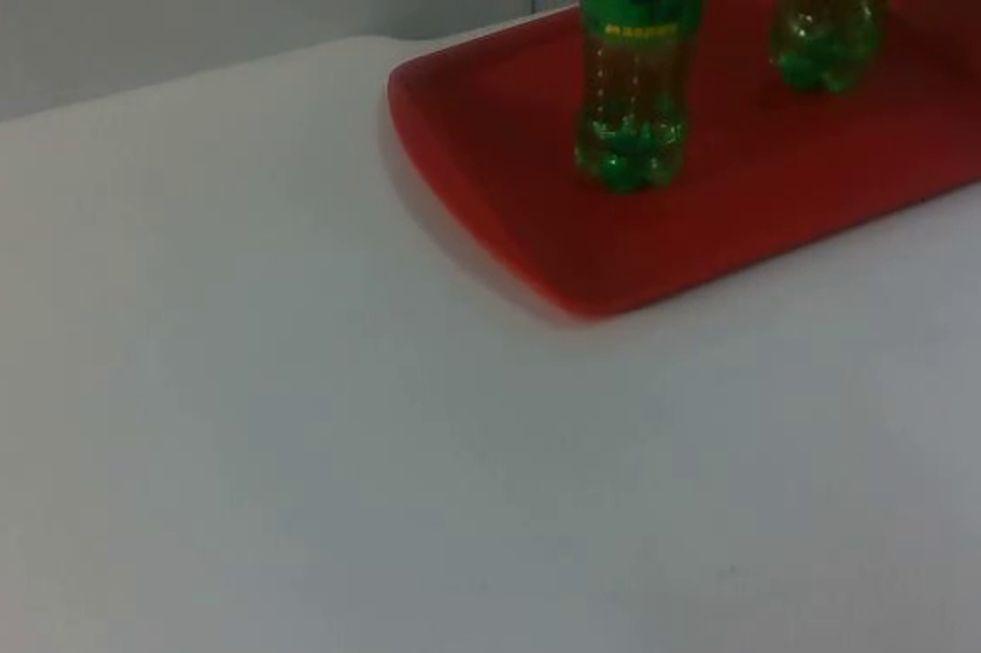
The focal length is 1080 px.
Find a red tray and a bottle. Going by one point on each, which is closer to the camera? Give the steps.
Red tray: at (788, 168), depth ≈ 61.9 cm
Bottle: at (638, 39), depth ≈ 53.6 cm
Comparison: 53.6 < 61.9
Closer: bottle
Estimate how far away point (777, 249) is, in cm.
57.1
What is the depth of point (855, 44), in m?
0.645
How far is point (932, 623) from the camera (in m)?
0.434
